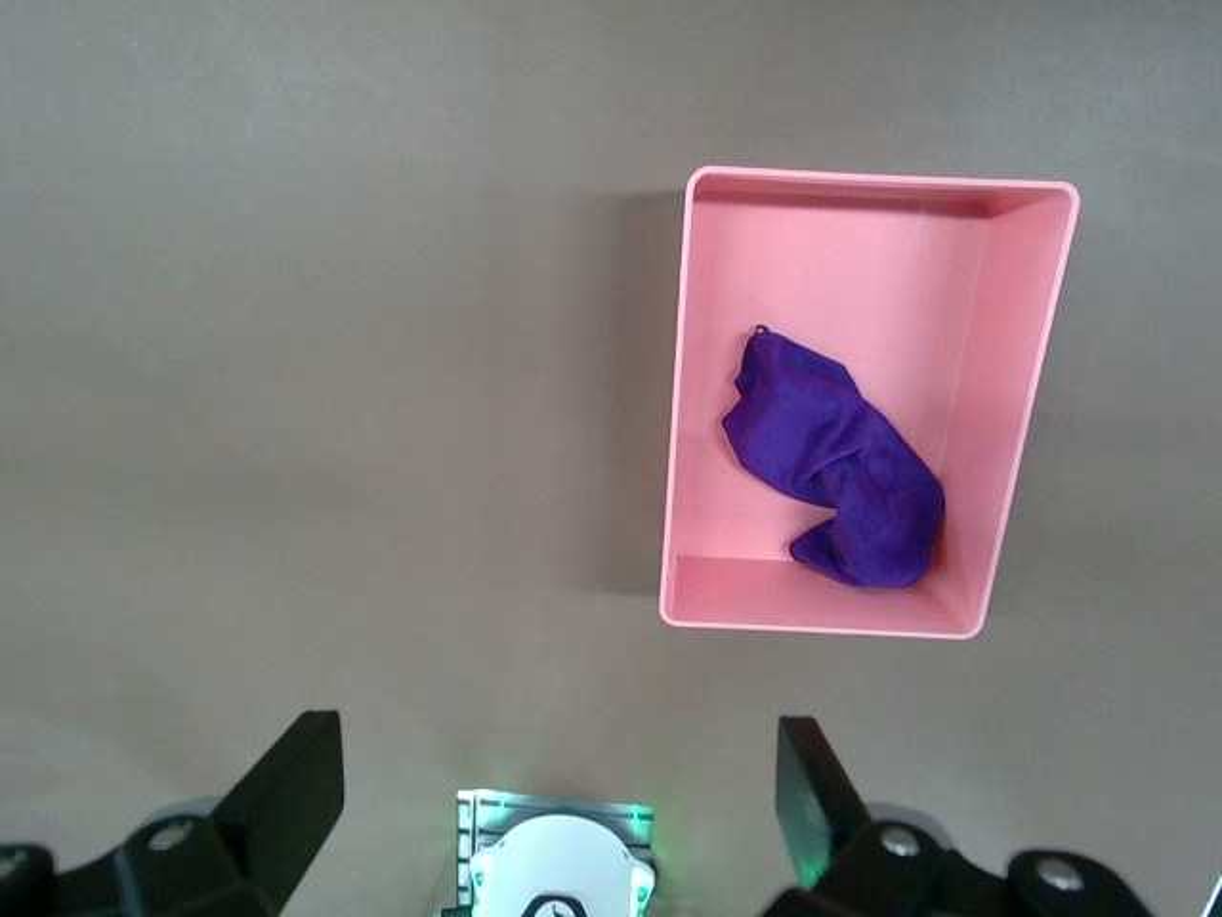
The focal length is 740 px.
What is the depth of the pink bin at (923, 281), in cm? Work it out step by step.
Actual size ≈ 25.3 cm
Edges: (675, 391), (1029, 414)
Apparent size = sqrt((1029 - 675)^2 + (414 - 391)^2) = 355 px
Distance = focal length * actual size / apparent size = 740 * 25.3 / 355 = 52.7 cm
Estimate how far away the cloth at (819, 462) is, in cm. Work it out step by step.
Actual size ≈ 21.8 cm
Edges: (740, 367), (916, 579)
Apparent size = sqrt((916 - 740)^2 + (579 - 367)^2) = 276 px
Distance = focal length * actual size / apparent size = 740 * 21.8 / 276 = 58.4 cm
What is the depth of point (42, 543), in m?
0.663
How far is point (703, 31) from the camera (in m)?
0.512
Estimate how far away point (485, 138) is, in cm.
53.9
